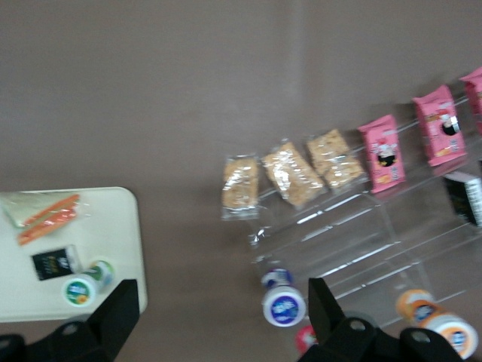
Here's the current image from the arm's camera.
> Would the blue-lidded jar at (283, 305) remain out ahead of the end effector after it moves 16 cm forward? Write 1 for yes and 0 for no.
1
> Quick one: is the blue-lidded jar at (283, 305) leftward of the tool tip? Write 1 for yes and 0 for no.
0
